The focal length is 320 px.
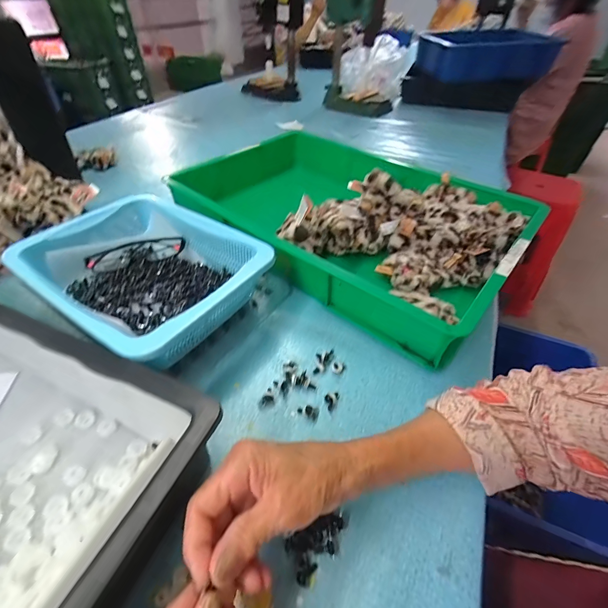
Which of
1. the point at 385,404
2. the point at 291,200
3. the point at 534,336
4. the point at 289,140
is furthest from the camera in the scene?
the point at 534,336

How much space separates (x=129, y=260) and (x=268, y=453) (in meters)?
0.367

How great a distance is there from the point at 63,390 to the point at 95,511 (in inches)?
5.64

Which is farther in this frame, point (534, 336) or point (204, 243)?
point (534, 336)

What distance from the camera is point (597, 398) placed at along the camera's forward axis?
23.2 cm

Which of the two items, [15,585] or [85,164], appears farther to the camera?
[85,164]

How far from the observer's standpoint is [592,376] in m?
0.256

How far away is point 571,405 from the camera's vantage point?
24.6 cm

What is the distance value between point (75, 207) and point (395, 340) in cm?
57.2

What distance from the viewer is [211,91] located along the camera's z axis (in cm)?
117.9

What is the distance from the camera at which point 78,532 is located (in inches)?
9.84

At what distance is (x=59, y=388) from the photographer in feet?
1.133

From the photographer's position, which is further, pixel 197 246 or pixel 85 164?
pixel 85 164

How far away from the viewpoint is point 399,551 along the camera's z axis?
0.254m

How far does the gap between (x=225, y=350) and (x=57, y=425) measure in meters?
0.181

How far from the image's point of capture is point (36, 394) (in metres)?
0.339

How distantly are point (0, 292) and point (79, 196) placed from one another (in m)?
0.194

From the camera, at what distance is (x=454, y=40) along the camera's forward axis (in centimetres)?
105.2

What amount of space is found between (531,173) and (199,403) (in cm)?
159.5

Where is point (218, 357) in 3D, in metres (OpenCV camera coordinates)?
(-0.107, 0.066, 0.394)

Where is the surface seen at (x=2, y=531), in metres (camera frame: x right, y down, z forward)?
(-0.244, 0.183, 0.257)

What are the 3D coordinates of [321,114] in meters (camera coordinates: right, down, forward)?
(0.070, -0.743, 1.250)

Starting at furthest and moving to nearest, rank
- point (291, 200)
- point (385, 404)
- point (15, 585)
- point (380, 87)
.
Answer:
point (380, 87) > point (291, 200) > point (385, 404) > point (15, 585)
